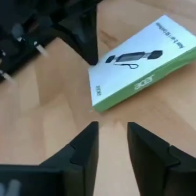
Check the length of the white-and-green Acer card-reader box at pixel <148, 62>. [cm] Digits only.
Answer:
12.2
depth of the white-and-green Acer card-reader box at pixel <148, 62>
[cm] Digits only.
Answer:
18.6
